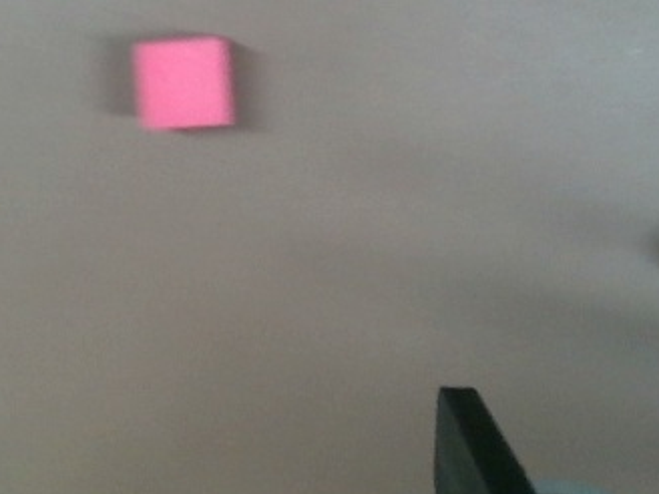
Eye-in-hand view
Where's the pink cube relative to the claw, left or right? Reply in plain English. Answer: To line up with the pink cube, the gripper must shift left.
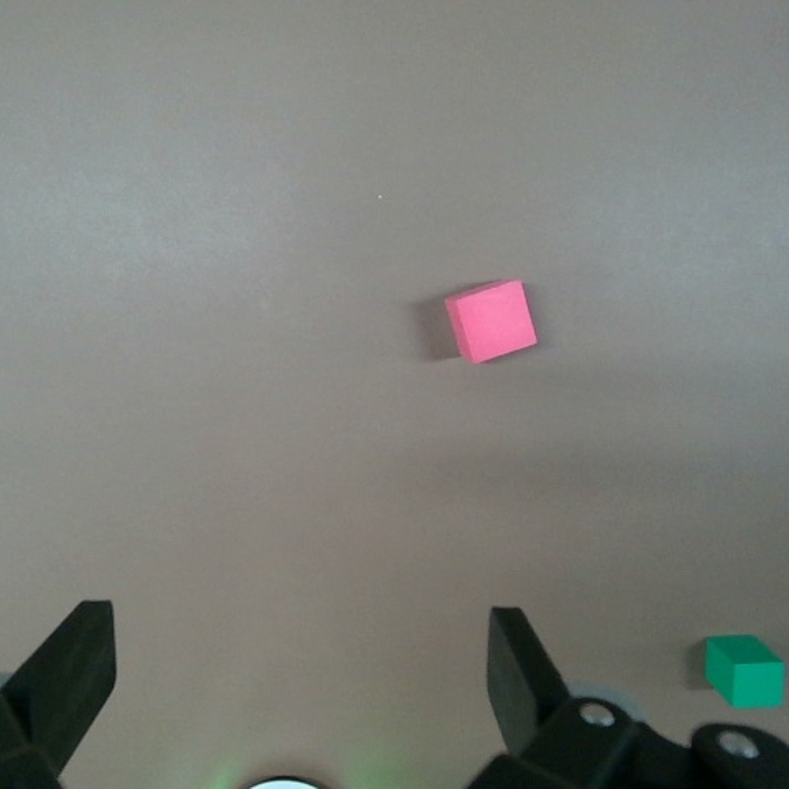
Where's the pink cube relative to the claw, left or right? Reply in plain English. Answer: To line up with the pink cube, the gripper must shift right.
